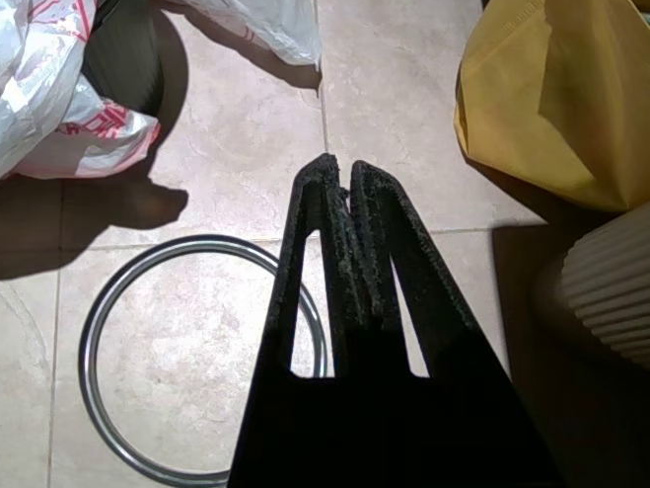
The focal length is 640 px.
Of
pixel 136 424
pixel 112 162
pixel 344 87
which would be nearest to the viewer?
pixel 112 162

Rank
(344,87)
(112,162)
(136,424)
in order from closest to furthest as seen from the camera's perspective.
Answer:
(112,162) < (136,424) < (344,87)

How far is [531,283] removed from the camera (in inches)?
28.50

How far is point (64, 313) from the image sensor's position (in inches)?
26.50

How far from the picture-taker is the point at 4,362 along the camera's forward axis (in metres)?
0.657

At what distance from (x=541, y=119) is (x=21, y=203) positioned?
0.569m

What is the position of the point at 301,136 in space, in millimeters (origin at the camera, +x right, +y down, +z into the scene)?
(-29, -126, 743)

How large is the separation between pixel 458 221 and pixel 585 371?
20.9 centimetres

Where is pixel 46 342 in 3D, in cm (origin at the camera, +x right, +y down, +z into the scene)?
(-29.5, 10.4, 66.4)

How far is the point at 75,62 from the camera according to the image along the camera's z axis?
0.433 metres

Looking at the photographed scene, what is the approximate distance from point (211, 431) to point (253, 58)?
1.413 feet

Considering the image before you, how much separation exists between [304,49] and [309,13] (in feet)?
0.174

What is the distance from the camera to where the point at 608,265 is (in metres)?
0.576

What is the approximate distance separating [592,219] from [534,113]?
0.588 ft

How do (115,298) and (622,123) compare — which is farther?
(115,298)

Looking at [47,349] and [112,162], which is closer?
[112,162]

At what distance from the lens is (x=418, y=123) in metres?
0.760

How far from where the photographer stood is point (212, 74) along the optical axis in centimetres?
75.4

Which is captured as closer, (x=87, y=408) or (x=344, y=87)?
(x=87, y=408)

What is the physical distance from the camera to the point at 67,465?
0.636 metres

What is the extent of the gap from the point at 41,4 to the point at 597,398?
2.109ft

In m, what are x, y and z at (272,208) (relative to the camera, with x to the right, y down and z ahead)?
(-0.061, -0.040, 0.718)

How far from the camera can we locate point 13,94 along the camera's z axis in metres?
0.417
